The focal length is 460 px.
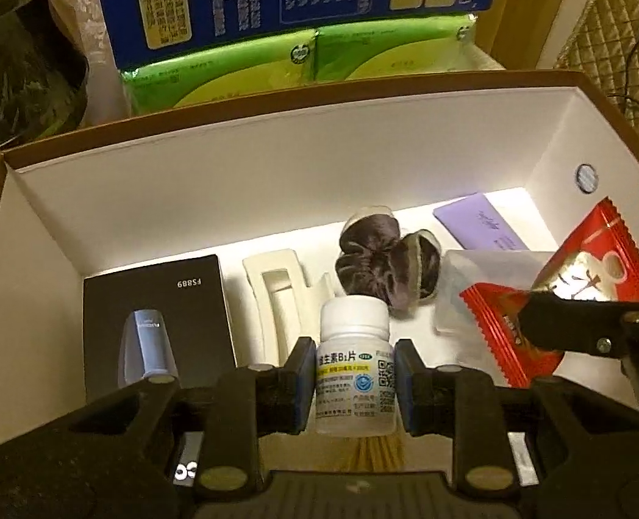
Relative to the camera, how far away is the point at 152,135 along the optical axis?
0.20 m

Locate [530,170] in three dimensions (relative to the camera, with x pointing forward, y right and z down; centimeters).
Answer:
(31.4, 15.9, -6.7)

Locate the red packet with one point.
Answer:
[561, 289]

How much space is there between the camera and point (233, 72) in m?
0.28

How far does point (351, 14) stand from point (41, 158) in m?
0.21

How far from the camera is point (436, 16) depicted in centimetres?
29.7

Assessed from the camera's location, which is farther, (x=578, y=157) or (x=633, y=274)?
(x=578, y=157)

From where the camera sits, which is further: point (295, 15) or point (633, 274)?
point (295, 15)

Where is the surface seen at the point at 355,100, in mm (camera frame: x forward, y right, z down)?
(221, 18, -80)

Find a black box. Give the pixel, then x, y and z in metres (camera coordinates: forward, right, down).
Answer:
[160,319], at (0.219, -0.081, 0.031)

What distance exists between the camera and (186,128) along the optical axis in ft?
0.68

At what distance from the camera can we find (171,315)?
0.22 m

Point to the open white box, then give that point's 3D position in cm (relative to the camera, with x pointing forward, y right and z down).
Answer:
(269, 179), at (25.3, -2.9, -4.5)

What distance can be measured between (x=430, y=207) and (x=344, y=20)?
0.15 metres

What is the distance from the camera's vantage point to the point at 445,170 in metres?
0.29

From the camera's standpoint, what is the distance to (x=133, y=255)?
0.908ft

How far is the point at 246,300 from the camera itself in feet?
0.90

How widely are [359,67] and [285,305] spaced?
177mm

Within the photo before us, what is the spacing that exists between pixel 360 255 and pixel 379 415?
0.14m

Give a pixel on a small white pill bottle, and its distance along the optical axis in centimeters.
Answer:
(353, 369), 14.0 centimeters

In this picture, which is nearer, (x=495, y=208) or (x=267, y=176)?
(x=267, y=176)

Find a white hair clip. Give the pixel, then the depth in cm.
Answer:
(275,301), 25.3 cm

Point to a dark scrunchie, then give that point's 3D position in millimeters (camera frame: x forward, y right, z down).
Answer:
(384, 258), at (253, 36, 0)
